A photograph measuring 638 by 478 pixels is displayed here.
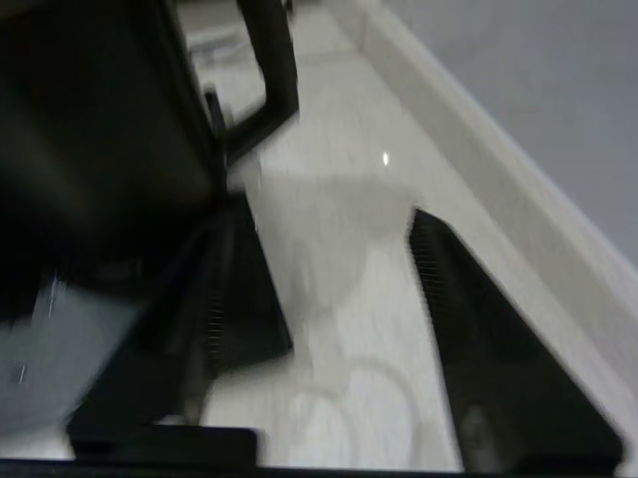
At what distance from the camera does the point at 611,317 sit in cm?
25.2

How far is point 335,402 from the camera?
0.792ft

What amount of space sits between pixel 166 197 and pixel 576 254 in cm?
23.9

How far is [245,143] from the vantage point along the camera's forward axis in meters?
0.264

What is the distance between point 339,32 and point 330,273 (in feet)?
0.901

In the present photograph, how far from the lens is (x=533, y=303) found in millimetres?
283

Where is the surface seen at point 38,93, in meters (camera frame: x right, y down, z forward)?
(-0.107, -0.055, 0.155)

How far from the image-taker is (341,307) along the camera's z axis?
0.899 ft

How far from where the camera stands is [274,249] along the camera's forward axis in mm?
296

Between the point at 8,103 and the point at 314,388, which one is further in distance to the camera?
the point at 314,388

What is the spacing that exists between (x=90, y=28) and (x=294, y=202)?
0.185m

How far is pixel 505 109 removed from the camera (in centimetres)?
29.7

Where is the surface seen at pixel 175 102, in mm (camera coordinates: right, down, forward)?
(-71, -68, 209)

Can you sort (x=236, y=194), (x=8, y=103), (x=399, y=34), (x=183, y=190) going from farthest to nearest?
(x=399, y=34)
(x=236, y=194)
(x=183, y=190)
(x=8, y=103)

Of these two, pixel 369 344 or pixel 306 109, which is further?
pixel 306 109

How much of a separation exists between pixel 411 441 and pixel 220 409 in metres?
0.105

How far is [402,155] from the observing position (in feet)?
1.145

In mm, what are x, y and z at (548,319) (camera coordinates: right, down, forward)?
(143, 51, 278)

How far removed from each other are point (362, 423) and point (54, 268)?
0.706ft

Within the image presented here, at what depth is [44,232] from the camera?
0.218m

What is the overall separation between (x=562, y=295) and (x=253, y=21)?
0.244m

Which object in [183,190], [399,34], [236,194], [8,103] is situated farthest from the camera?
[399,34]

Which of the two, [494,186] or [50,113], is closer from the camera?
[50,113]
